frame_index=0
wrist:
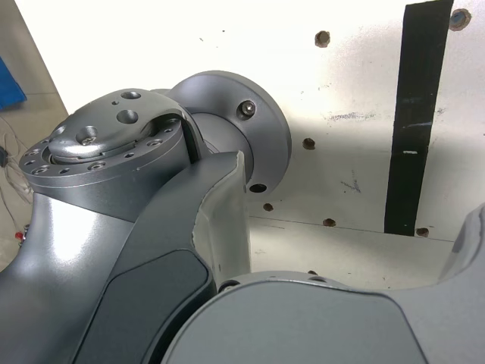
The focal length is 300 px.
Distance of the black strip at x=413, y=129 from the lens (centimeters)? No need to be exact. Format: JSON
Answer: {"answer_cm": 18}
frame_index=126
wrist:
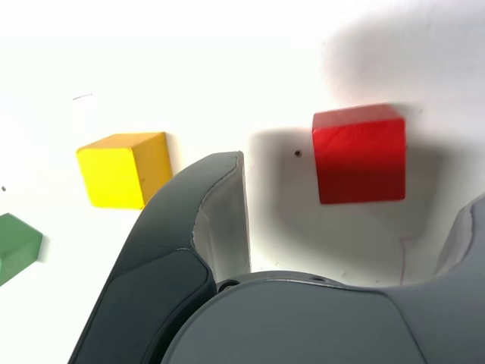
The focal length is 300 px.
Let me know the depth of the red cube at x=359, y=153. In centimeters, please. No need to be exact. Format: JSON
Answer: {"answer_cm": 14}
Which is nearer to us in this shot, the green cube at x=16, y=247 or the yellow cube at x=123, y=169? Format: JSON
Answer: {"answer": "yellow cube"}
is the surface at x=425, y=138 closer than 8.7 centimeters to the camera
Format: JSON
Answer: {"answer": false}
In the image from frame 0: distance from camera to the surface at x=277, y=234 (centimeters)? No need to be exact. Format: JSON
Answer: {"answer_cm": 27}
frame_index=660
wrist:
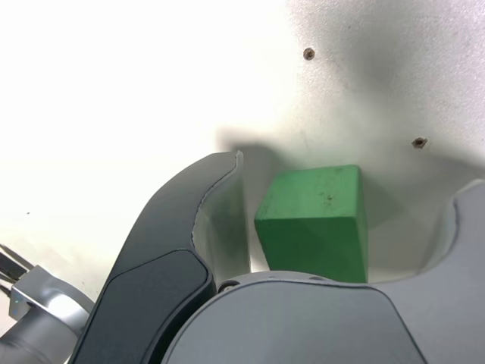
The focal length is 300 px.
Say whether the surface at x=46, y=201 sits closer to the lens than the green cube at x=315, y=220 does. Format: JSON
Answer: {"answer": false}
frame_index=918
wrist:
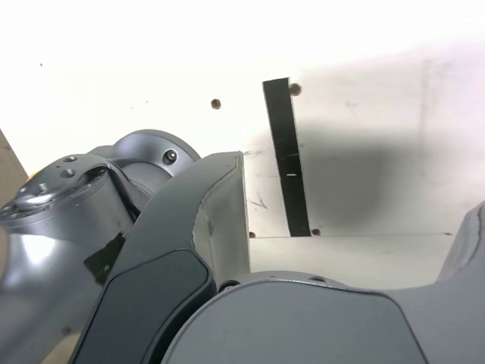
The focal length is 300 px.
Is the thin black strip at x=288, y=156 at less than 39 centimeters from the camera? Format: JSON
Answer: {"answer": true}
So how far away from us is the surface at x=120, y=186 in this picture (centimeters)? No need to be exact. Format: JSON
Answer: {"answer_cm": 19}
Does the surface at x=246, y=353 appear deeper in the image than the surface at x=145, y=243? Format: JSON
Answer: {"answer": false}
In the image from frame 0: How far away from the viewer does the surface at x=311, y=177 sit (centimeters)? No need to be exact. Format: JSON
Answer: {"answer_cm": 22}
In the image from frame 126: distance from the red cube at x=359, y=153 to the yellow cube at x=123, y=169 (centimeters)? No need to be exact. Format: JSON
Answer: {"answer_cm": 13}
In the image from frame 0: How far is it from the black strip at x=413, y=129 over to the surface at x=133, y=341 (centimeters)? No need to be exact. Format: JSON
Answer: {"answer_cm": 18}
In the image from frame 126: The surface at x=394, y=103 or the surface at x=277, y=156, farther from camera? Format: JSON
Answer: {"answer": "surface at x=277, y=156"}
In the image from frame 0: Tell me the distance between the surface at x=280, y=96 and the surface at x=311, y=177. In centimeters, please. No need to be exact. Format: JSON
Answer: {"answer_cm": 6}
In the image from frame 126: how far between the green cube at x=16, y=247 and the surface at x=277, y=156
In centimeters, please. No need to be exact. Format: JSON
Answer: {"answer_cm": 24}
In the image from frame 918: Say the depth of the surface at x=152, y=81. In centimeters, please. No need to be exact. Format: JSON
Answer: {"answer_cm": 24}
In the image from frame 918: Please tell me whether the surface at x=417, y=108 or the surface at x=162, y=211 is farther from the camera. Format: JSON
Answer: {"answer": "surface at x=417, y=108"}
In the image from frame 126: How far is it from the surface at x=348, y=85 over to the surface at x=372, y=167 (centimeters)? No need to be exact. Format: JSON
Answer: {"answer_cm": 5}
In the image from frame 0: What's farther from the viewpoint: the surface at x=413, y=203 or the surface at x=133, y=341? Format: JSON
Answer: {"answer": "surface at x=413, y=203"}
